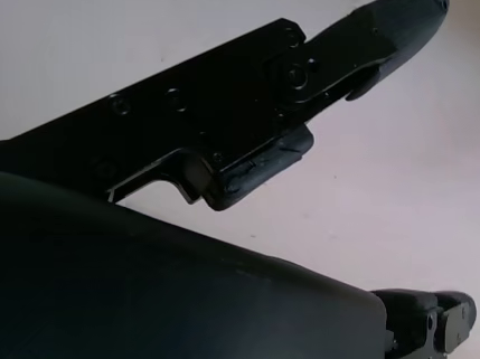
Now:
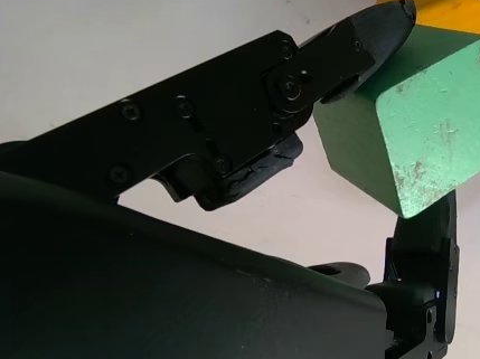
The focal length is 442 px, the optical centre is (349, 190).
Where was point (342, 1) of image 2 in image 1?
out of view
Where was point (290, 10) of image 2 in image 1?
out of view
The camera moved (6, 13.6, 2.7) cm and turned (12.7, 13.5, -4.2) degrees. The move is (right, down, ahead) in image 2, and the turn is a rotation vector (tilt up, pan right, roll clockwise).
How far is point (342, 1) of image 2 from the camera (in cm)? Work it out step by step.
In image 1: out of view, so can't triangulate
Depth ≈ 26.8 cm
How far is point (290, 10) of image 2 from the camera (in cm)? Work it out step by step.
In image 1: out of view, so can't triangulate
Depth ≈ 27.8 cm
